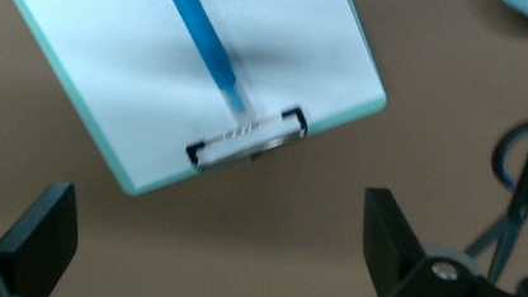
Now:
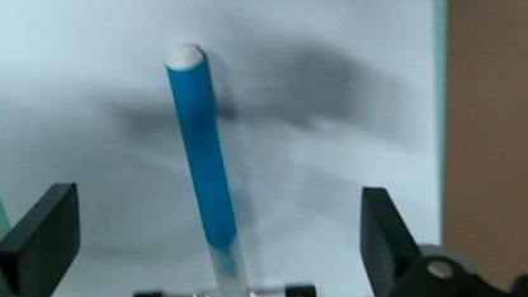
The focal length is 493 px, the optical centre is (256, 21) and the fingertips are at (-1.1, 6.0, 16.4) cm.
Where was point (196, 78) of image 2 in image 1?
out of view
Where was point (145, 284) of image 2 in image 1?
[192, 137]
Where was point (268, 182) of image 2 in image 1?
[246, 38]
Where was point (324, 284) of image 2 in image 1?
[307, 103]
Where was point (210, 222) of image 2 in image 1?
[215, 71]
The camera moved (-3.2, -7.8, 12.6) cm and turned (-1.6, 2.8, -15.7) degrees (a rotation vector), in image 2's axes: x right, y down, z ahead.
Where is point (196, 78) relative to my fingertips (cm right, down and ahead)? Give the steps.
Same point in image 1: out of view, so can't triangulate
Depth ≈ 20.2 cm
Right of the camera = (x - centre x) * depth / focal length = (196 - 256) * 20.2 / 493 = -2.5 cm
Down from the camera = (y - centre y) * depth / focal length = (78 - 21) * 20.2 / 493 = 2.3 cm
From the fingertips = (right, down, depth) - fingertips = (-2.5, 2.3, 20.2) - (-1.1, 6.0, 16.4) = (-1.4, -3.7, 3.8) cm
Is that point where the fingertips would close? no
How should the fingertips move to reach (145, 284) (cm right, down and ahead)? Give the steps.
Same point in image 1: (192, 137)
Lens distortion: small
With the camera's turn undone = (192, 137) rotated by (1.6, -2.8, 15.7) degrees = (141, 99)
Parallax in y = 99 - 284 = -185 px
Pixels from centre = 99 - 21 = 78 px
Depth = (focal length * move down - pixels from centre * move ahead) / parallax = (493 * (-7.8) - 78 * 12.6) / (-185) = (-3845.4 - 982.8) / (-185) = -4828.2 / (-185) = 26.1 cm
Right of the camera ≈ -6.0 cm
Down from the camera ≈ 14.1 cm
From the fingertips = (right, down, depth) - fingertips = (-6.0, 14.1, 26.1) - (-1.1, 6.0, 16.4) = (-4.9, 8.1, 9.7) cm
Is that point where the fingertips would close? no
